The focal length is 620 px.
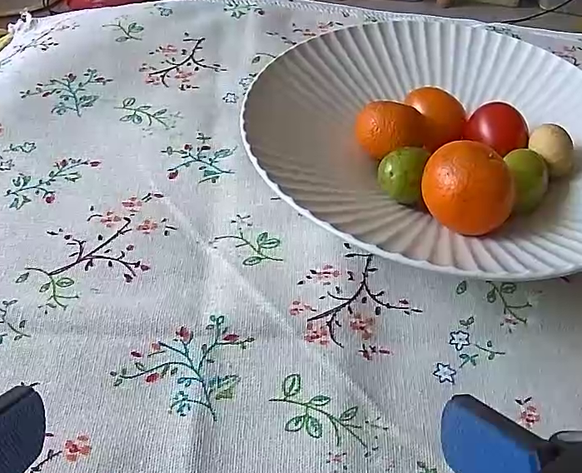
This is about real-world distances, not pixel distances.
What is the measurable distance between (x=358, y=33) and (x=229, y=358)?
0.711 ft

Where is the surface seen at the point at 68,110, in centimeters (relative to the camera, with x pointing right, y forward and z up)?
(-13.5, 35.7, 7.8)

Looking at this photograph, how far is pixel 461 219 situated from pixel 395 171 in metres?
0.040

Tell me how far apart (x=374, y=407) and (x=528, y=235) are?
0.104 m

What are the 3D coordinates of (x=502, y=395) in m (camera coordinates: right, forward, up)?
(0.085, 0.232, -0.063)

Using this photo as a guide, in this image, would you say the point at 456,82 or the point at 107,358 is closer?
the point at 107,358

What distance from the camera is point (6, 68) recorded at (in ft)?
1.255

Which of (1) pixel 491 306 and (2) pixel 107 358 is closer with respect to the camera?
(2) pixel 107 358

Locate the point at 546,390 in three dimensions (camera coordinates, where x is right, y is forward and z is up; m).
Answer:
(0.105, 0.233, -0.062)

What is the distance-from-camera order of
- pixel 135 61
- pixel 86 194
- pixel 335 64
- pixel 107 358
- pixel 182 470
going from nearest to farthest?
1. pixel 182 470
2. pixel 107 358
3. pixel 86 194
4. pixel 335 64
5. pixel 135 61

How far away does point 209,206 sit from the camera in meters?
0.305

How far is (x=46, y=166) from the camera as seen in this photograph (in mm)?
324

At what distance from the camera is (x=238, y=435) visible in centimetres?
22.0

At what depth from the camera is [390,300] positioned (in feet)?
0.871

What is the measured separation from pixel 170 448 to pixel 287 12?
333 mm

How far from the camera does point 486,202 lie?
0.251m

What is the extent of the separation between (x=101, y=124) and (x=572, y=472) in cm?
32.8

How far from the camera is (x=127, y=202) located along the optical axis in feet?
1.001

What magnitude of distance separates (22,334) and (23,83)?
0.639ft

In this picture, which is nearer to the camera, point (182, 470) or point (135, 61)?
point (182, 470)

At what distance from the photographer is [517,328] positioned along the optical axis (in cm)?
25.4

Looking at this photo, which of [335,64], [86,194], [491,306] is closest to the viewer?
[491,306]

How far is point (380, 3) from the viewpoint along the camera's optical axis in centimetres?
121.4
